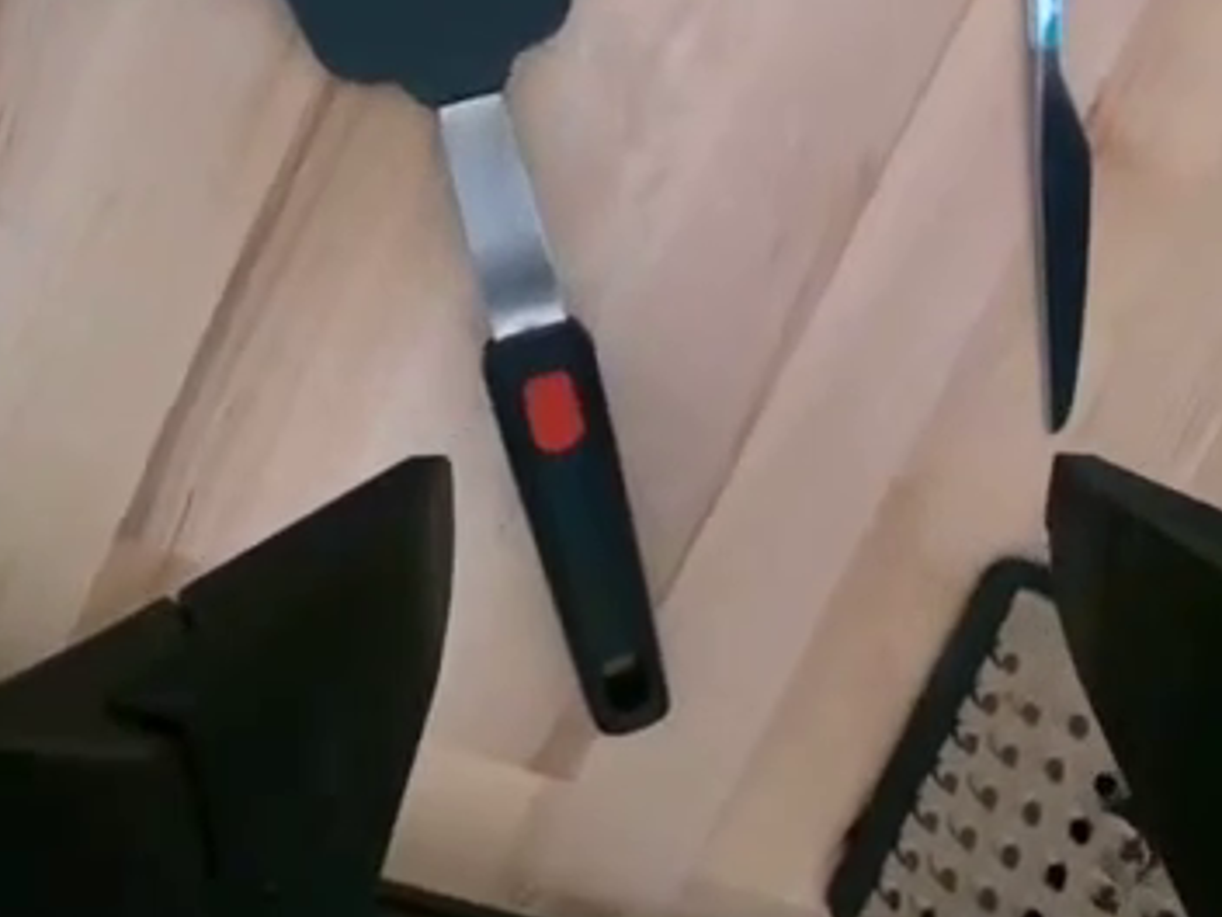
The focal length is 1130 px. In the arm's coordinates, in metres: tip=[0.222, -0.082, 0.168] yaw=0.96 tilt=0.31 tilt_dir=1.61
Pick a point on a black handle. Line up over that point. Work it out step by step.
Black handle: at (543, 362)
Spot straight below the gripper: (530, 295)
Offset right in the picture: about 0.002 m
Offset up in the picture: about -0.015 m
Picture right, in the arm's axes = (cos(yaw), sin(yaw)) = (cos(0.96), sin(0.96)) = (0.574, 0.819)
Picture up, in the arm's axes = (-sin(yaw), cos(yaw)) = (-0.819, 0.574)
Move = offset right * picture right + offset up * picture up = 0.002 * (0.574, 0.819) + (-0.015) * (-0.819, 0.574) = (0.013, -0.007) m
Goal = tip + move = (0.222, -0.082) + (0.013, -0.007) = (0.235, -0.089) m
Distance to move = sqrt(0.013^2 + (-0.007)^2) = 0.015 m
Lined up to begin with (within 0.02 m)? 0.015 < 0.02, so yes
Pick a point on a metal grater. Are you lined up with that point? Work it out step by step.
Metal grater: at (998, 845)
Spot straight below the gripper: (530, 295)
Offset right in the picture: about 0.119 m
Offset up in the picture: about -0.151 m
Picture right, in the arm's axes = (cos(yaw), sin(yaw)) = (cos(0.96), sin(0.96)) = (0.574, 0.819)
Picture up, in the arm's axes = (-sin(yaw), cos(yaw)) = (-0.819, 0.574)
Move = offset right * picture right + offset up * picture up = 0.119 * (0.574, 0.819) + (-0.151) * (-0.819, 0.574) = (0.192, 0.011) m
Goal = tip + move = (0.222, -0.082) + (0.192, 0.011) = (0.414, -0.071) m
Distance to move = sqrt(0.192^2 + 0.011^2) = 0.192 m
Lined up (within 0.02 m)? 0.192 >= 0.02, so no
